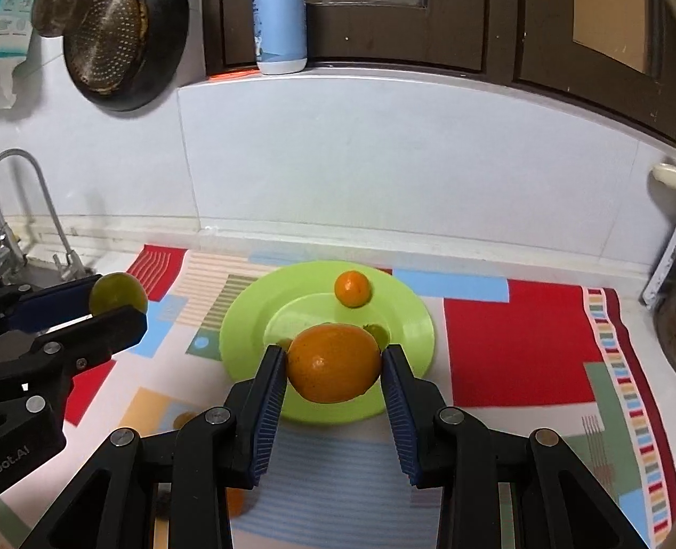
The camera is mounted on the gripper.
camera to the spot at <282, 288> distance pls
38.4 centimetres.
Would you say the spot at <267, 30> is behind the spot at <483, 204>, depth-wise, from the camera's view? (yes/no)
No.
Along the viewing direction, how far away is the spot at <418, 174>?
35.2 centimetres.
